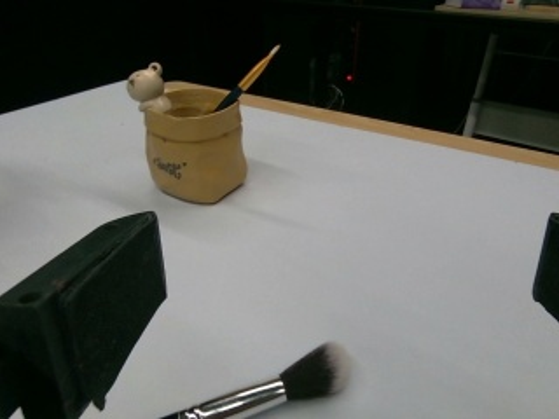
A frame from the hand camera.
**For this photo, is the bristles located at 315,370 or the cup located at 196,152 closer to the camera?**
bristles

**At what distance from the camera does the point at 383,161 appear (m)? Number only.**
0.382

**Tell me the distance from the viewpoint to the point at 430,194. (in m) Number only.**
0.325

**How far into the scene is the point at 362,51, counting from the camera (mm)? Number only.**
1893

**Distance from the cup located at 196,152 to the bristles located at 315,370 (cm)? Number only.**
18.8

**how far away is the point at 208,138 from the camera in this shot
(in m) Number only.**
0.293

